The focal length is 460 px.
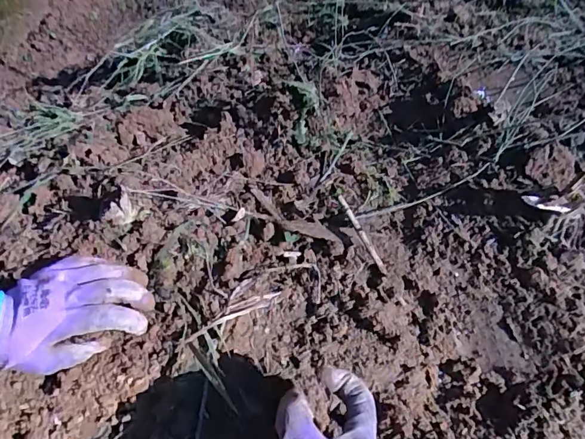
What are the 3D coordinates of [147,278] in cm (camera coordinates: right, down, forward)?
(-14.6, 5.9, 46.3)

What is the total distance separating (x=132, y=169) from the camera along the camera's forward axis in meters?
0.525

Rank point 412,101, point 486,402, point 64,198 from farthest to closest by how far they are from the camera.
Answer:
point 412,101 > point 64,198 > point 486,402

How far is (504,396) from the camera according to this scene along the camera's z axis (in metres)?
0.464

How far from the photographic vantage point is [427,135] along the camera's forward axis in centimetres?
60.7

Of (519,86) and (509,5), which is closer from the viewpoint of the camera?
(519,86)

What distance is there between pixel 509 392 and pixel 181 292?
349mm

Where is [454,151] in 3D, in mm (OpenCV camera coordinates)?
(206, -86, 582)

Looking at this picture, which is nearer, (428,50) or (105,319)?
(105,319)

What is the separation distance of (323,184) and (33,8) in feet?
2.555

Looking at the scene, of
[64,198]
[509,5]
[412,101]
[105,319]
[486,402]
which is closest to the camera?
[105,319]

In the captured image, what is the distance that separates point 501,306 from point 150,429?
381mm

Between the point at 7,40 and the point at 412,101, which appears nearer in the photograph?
the point at 412,101

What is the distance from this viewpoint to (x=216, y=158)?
22.67 inches

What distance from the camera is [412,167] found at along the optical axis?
596mm

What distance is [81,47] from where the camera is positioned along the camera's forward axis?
1027 millimetres

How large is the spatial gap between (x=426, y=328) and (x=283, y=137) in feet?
0.961

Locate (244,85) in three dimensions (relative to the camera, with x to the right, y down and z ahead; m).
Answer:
(-0.072, -0.201, 0.687)

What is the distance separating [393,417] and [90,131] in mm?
494

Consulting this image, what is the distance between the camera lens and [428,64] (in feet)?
2.275

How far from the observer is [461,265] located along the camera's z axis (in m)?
0.522

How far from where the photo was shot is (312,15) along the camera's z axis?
3.135ft

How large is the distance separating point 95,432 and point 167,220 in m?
0.210
